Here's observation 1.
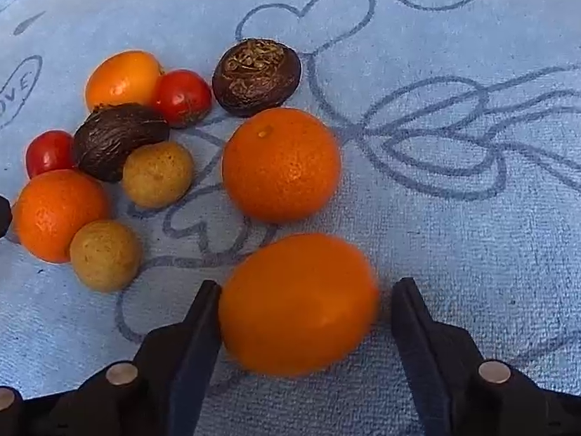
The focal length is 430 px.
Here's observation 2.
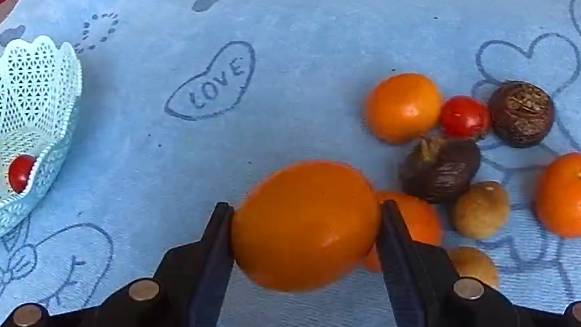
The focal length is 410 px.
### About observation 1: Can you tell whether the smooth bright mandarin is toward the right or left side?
left

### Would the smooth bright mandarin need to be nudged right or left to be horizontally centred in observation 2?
left

